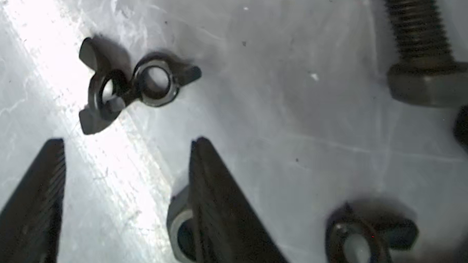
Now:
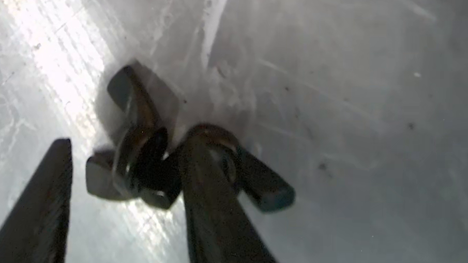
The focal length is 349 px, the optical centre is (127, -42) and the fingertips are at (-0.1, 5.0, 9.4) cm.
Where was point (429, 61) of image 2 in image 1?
out of view
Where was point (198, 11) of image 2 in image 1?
out of view
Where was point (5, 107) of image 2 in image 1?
out of view
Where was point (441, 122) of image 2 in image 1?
[262, 39]
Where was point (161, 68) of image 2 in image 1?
[85, 13]
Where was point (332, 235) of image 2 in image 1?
[199, 122]
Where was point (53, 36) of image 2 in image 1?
out of view
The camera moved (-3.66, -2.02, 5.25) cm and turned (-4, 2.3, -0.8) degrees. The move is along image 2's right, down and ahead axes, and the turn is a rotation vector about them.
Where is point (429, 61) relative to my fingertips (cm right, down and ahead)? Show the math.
Match in image 1: out of view, so can't triangulate
Depth ≈ 9.6 cm
Right of the camera = (x - centre x) * depth / focal length = (429 - 127) * 9.6 / 349 = 8.3 cm
Down from the camera = (y - centre y) * depth / focal length = (61 - (-42)) * 9.6 / 349 = 2.8 cm
From the fingertips = (right, down, depth) - fingertips = (8.3, 2.8, 9.6) - (-0.1, 5.0, 9.4) = (8.4, -2.2, 0.2) cm
If I closed now, would that point be between the fingertips? no
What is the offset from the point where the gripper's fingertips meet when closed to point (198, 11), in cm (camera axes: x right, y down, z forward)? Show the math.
Match in image 1: out of view, so can't triangulate
Depth ≈ 10.7 cm
Right of the camera = (x - centre x) * depth / focal length = (198 - 127) * 10.7 / 349 = 2.2 cm
Down from the camera = (y - centre y) * depth / focal length = (11 - (-42)) * 10.7 / 349 = 1.6 cm
From the fingertips = (right, down, depth) - fingertips = (2.2, 1.6, 10.7) - (-0.1, 5.0, 9.4) = (2.3, -3.4, 1.3) cm
If I closed now, would that point be between the fingertips? no
